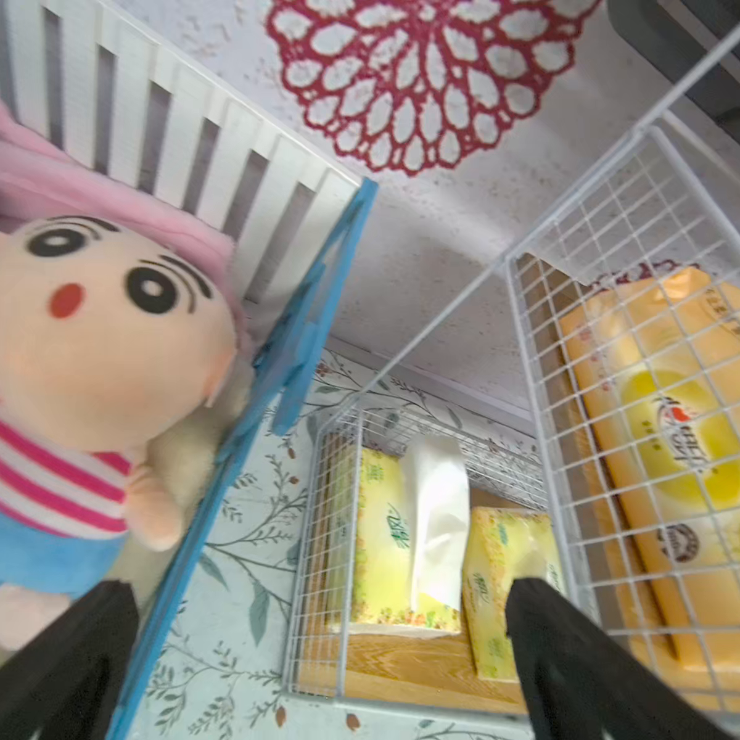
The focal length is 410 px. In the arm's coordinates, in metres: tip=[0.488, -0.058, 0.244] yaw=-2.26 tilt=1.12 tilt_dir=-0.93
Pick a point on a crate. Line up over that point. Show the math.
Crate: pixel (313, 333)
Going straight down, the gripper lands at: (166, 643)
Error right in the image ≈ 0.008 m
Error up in the image ≈ 0.101 m
Image right, in the arm's axes = (cos(yaw), sin(yaw)) = (cos(-2.26), sin(-2.26)) = (-0.636, -0.772)
Image up, in the arm's axes = (-sin(yaw), cos(yaw)) = (0.772, -0.636)
Move = error right * image right + error up * image up = 0.008 * (-0.636, -0.772) + 0.101 * (0.772, -0.636) = (0.073, -0.070) m
Goal = tip + move = (0.488, -0.058) + (0.073, -0.070) = (0.561, -0.128) m
Distance to move = sqrt(0.073^2 + (-0.070)^2) = 0.101 m
Lined up to begin with (within 0.02 m)? 0.101 >= 0.02, so no
